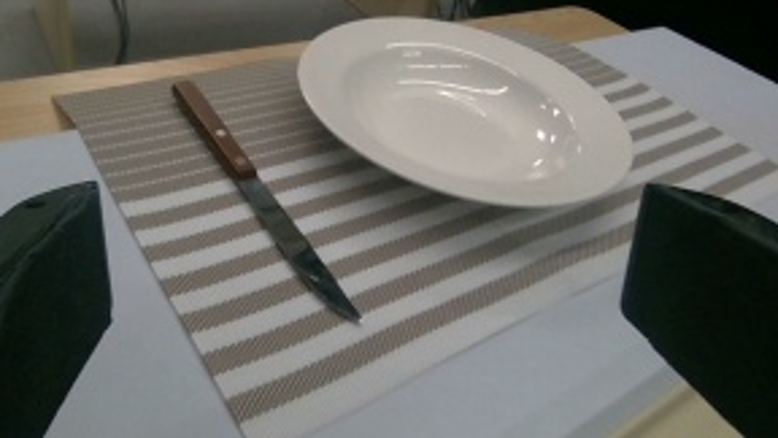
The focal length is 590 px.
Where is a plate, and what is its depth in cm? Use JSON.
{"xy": [463, 112], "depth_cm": 41.3}
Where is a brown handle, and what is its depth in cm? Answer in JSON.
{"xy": [195, 106], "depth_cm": 36.6}
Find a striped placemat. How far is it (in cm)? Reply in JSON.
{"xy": [449, 266], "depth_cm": 30.6}
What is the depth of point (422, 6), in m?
1.941
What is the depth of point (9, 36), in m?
1.776
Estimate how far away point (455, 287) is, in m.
0.294
